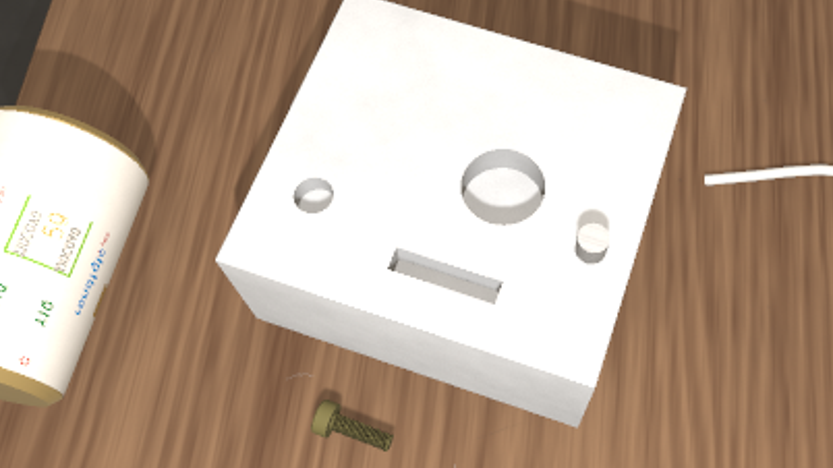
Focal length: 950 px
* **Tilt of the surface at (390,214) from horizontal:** 0 deg
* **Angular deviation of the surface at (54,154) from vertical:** 64 deg
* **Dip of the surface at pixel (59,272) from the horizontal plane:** 56 deg
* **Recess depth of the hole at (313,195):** 1 cm
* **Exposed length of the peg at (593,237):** 1 cm
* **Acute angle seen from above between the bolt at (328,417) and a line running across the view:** 23 deg
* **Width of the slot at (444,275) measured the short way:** 1 cm
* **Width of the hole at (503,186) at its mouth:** 3 cm
